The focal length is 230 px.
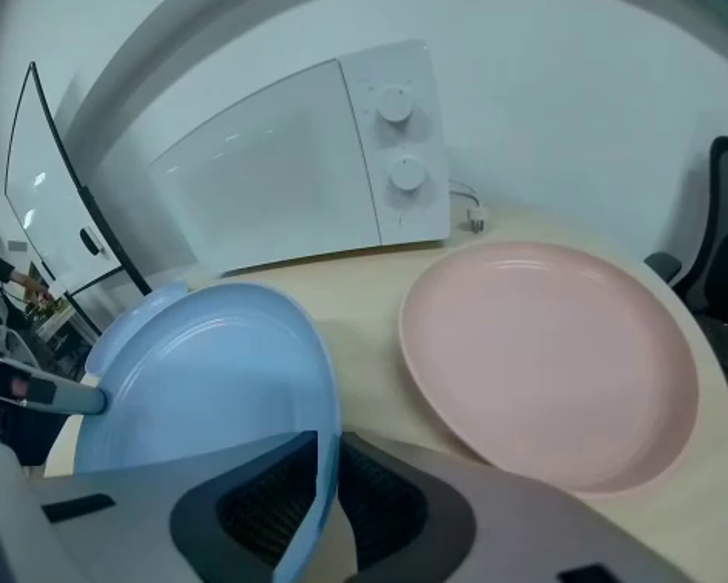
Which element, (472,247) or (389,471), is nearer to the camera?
(389,471)

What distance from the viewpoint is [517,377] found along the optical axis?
148 mm

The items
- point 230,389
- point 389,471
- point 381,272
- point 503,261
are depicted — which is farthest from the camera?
point 381,272

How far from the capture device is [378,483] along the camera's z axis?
0.065m

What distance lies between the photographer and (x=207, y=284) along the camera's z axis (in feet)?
1.392

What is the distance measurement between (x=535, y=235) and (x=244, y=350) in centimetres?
41.9

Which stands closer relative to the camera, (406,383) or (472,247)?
(406,383)

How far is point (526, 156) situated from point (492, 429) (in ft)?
2.358

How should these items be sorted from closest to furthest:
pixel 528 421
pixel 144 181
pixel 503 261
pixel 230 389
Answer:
pixel 528 421 → pixel 230 389 → pixel 503 261 → pixel 144 181

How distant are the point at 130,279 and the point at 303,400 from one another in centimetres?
172.6

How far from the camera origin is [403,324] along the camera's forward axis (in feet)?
0.598

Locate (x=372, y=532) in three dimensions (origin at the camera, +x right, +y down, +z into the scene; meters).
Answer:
(0.006, 0.091, 0.061)

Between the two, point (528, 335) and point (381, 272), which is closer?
point (528, 335)

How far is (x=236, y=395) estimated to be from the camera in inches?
5.53

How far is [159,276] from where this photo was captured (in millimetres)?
1046

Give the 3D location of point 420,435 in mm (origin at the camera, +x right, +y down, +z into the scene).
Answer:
(39, 93, 134)

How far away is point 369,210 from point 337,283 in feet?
0.346

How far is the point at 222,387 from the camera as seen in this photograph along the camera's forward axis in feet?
0.479

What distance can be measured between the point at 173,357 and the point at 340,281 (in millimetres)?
215

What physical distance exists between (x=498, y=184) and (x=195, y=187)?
718mm

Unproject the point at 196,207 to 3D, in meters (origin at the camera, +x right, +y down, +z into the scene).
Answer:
(-0.274, -0.150, 0.326)

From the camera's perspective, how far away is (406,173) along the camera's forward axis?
0.851ft

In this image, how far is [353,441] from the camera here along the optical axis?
0.084 m
